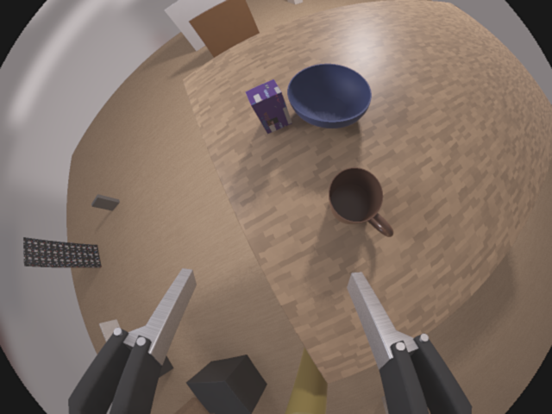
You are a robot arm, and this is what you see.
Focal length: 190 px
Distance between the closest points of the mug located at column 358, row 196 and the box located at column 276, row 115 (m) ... 0.15
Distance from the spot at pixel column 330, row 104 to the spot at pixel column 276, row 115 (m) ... 0.12
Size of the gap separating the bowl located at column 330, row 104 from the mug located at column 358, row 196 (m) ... 0.08
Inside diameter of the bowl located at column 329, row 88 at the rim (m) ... 0.14
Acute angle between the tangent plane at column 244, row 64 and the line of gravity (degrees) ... 90
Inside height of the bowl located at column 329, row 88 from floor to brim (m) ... 0.06
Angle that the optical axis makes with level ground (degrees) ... 73
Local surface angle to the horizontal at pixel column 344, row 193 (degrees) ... 0
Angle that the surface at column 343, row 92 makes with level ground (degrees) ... 35
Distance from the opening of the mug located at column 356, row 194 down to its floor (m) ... 0.06
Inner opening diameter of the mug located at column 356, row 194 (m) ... 0.07
